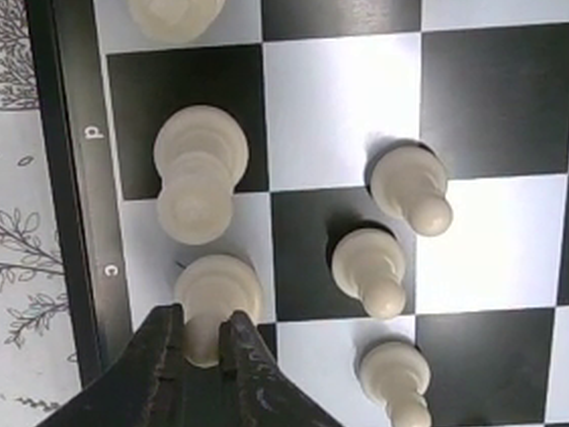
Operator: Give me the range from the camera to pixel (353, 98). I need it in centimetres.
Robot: roughly 16.4 cm
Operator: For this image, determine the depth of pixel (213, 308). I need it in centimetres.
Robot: roughly 16.1 cm
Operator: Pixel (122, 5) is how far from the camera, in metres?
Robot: roughly 0.154 m
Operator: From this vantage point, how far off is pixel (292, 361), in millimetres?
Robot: roughly 185 mm
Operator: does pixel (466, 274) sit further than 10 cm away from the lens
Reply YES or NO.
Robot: YES
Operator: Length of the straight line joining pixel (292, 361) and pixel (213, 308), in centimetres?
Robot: roughly 3.3 cm
